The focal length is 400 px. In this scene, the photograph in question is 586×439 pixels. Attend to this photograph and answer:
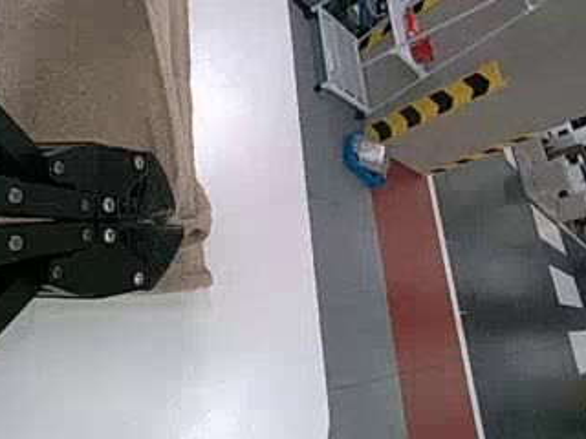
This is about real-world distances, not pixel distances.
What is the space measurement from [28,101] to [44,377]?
177 mm

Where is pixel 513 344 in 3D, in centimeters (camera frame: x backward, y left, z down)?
(-334.7, -191.8, 109.0)

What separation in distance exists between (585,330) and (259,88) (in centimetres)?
754.9

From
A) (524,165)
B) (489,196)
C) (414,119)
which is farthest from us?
(524,165)

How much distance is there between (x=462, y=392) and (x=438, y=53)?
2.00m

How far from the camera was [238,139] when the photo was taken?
1.349 ft

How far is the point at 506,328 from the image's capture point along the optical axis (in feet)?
10.96

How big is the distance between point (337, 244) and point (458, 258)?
1546 mm

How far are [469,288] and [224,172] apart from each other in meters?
3.03

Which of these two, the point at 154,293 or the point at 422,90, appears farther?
the point at 422,90

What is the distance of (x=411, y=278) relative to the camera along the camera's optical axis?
232.5 centimetres

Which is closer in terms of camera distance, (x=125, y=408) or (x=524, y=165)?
(x=125, y=408)

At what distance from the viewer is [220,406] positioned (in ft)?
1.02

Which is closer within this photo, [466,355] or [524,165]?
[466,355]

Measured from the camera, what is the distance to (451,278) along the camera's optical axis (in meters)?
2.75

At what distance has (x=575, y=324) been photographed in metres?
5.62

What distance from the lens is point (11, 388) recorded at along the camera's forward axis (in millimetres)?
226

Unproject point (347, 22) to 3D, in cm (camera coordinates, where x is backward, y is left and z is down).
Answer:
(-268.4, -37.1, -134.6)

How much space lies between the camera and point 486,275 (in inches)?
131.38

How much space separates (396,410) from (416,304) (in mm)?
642

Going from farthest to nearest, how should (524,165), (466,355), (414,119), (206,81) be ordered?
(524,165) > (466,355) > (414,119) > (206,81)

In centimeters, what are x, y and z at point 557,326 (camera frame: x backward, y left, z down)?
(-476.0, -329.3, 133.4)

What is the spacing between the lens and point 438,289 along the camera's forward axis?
8.367 ft
